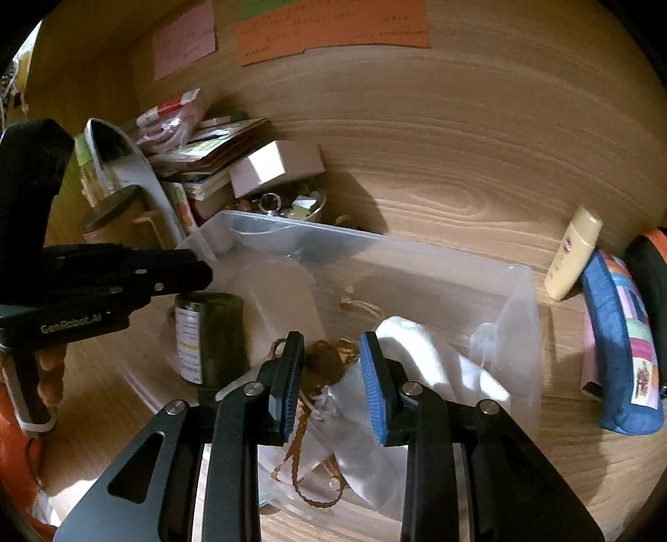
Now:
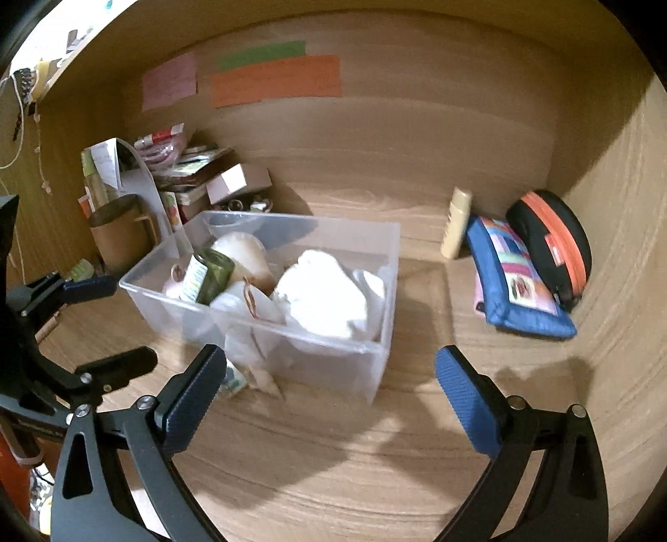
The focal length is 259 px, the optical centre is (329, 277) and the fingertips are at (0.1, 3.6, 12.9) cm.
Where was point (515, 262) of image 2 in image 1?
[640, 337]
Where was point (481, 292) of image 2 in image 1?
[596, 371]
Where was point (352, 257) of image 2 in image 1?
[446, 301]
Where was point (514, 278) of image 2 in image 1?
[640, 365]
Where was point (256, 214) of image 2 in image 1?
[301, 222]
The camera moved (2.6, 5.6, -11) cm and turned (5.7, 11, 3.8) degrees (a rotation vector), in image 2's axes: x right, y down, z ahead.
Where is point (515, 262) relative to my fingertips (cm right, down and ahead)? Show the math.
Match in image 1: (640, 337)
Lens distortion: too large to triangulate
Depth ~ 22.2 cm
Right of the camera ~ 19.7 cm
Down from the camera ~ -1.6 cm
Offset = (right, down, depth) - fingertips = (19.7, -1.6, 22.2) - (0.1, 3.6, 12.9) = (19.6, -5.2, 9.3) cm
Is that point where the fingertips would close? no
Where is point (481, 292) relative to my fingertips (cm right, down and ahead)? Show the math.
Match in image 1: (596, 371)
Lens distortion: too large to triangulate
Depth ~ 25.7 cm
Right of the camera ~ 17.3 cm
Down from the camera ~ 1.7 cm
Offset = (right, down, depth) - fingertips = (17.3, 1.7, 25.7) - (0.1, 3.6, 12.9) = (17.2, -1.9, 12.8) cm
Is that point where the fingertips would close? no
